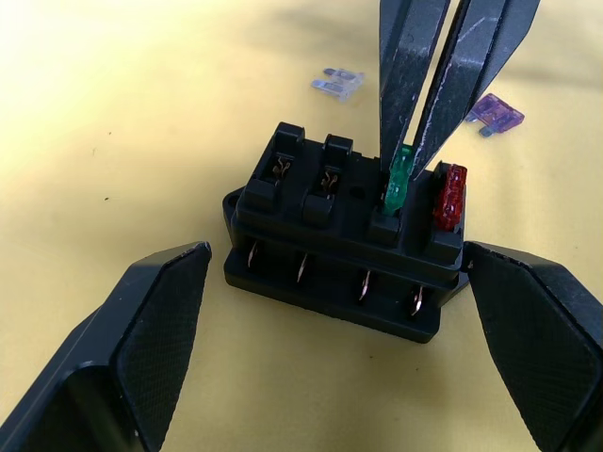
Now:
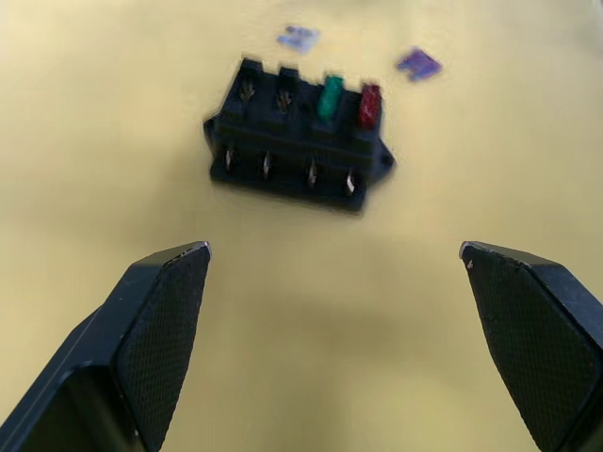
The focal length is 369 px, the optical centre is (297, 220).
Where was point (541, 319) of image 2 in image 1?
on the gripper
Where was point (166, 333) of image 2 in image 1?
on the gripper
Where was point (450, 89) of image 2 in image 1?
[534, 147]
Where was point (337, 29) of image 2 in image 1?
hidden
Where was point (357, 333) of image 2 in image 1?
out of view
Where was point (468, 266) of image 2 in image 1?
on the gripper
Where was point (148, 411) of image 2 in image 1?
on the gripper
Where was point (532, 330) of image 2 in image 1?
on the gripper
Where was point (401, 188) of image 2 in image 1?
hidden
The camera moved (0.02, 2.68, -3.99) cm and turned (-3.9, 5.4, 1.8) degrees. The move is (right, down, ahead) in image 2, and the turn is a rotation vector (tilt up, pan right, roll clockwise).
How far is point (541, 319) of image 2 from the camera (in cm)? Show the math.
In image 1: it moves with the camera, so can't triangulate
Depth ≈ 6.9 cm
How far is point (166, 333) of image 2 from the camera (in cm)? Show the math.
In image 1: it moves with the camera, so can't triangulate
Depth ≈ 7.1 cm
